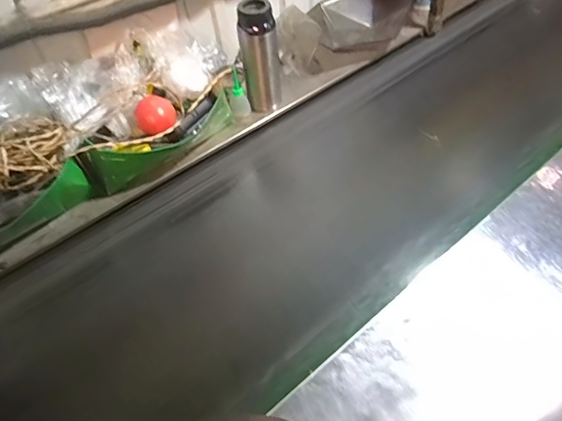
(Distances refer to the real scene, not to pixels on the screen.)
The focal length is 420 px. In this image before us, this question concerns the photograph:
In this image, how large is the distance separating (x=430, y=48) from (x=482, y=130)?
0.883 ft

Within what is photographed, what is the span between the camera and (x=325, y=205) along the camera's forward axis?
40.91 inches

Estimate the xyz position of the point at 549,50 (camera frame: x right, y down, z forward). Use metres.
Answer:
(0.736, -0.439, 1.164)

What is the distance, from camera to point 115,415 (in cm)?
58.2

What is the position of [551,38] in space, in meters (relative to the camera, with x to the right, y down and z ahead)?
(0.744, -0.474, 1.164)

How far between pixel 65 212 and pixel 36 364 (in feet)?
1.129

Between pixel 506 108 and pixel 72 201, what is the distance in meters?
1.099

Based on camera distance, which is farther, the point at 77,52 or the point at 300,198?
the point at 300,198

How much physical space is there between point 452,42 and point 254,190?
74.1 cm

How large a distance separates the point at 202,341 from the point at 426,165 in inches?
31.69

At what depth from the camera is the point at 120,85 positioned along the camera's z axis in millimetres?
807

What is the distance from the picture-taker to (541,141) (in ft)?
3.602

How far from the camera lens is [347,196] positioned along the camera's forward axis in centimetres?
108.1

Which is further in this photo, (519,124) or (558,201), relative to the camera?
(519,124)

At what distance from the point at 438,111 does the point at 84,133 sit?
3.006ft

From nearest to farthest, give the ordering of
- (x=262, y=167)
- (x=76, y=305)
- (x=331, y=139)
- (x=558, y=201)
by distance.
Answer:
(x=76, y=305) → (x=558, y=201) → (x=262, y=167) → (x=331, y=139)

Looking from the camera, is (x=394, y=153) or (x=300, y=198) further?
(x=394, y=153)

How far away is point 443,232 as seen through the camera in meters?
0.776

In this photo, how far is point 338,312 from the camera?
700mm

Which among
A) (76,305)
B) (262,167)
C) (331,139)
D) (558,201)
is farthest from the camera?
(331,139)

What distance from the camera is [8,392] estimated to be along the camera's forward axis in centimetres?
52.9

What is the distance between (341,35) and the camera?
1.147 meters

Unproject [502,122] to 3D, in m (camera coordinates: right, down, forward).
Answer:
(0.600, -0.238, 1.147)
